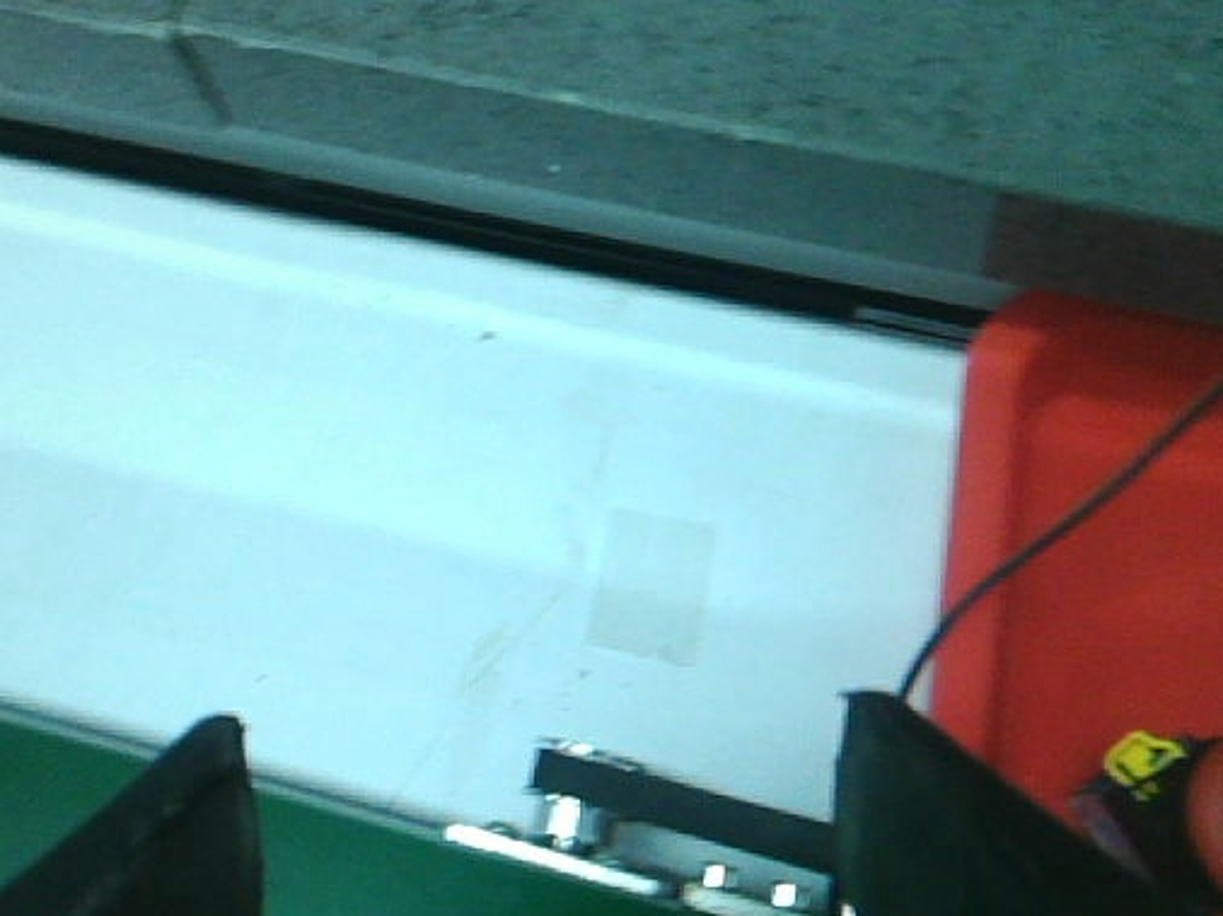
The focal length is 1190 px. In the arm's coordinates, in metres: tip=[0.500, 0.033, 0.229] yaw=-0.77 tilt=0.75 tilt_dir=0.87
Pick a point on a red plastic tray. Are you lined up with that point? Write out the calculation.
Red plastic tray: at (1166, 619)
Spot straight below the gripper: (605, 883)
Error right in the image ≈ 0.146 m
Error up in the image ≈ 0.066 m
Image right, in the arm's axes = (cos(yaw), sin(yaw)) = (cos(-0.77), sin(-0.77)) = (0.718, -0.696)
Image up, in the arm's axes = (-sin(yaw), cos(yaw)) = (0.696, 0.718)
Move = error right · image right + error up · image up = 0.146 · (0.718, -0.696) + 0.066 · (0.696, 0.718) = (0.151, -0.054) m
Goal = tip + move = (0.500, 0.033) + (0.151, -0.054) = (0.651, -0.021) m
Distance to move = √(0.151² + (-0.054)²) = 0.160 m
Lined up (within 0.02 m)? 0.160 ≥ 0.02, so no
